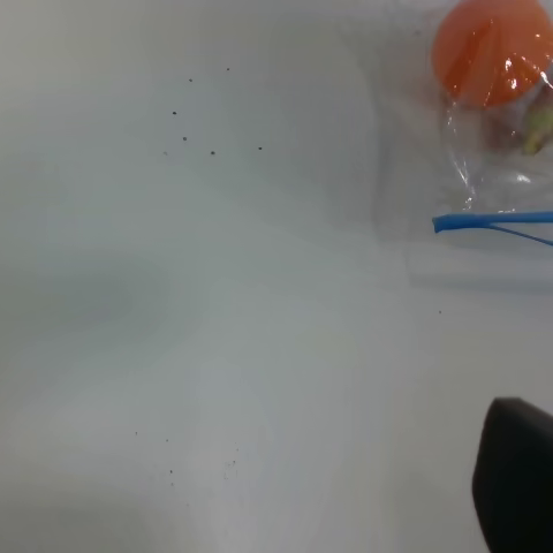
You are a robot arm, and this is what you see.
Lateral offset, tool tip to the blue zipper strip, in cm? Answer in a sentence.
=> Measured sideways from the fingers, the position of the blue zipper strip is 16.8cm to the right.
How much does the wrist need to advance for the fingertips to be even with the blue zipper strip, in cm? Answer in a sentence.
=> The approach depth from the fingertips to the blue zipper strip is about 32.7cm.
